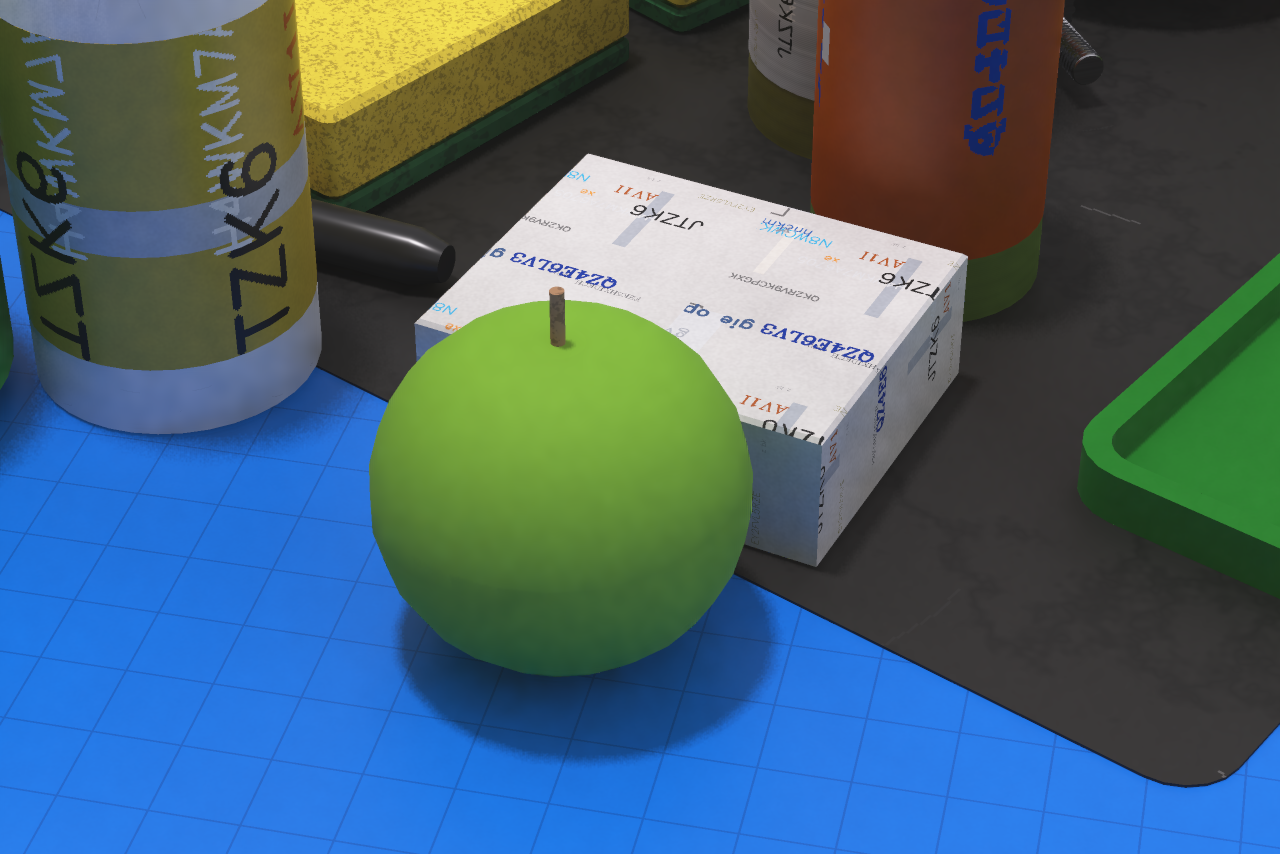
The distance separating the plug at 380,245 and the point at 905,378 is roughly 11.8 centimeters.
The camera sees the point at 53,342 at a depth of 54.4 centimeters.
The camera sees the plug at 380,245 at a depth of 58.2 centimeters.
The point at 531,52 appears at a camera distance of 63.2 centimeters.
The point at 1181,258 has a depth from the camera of 59.6 centimeters.
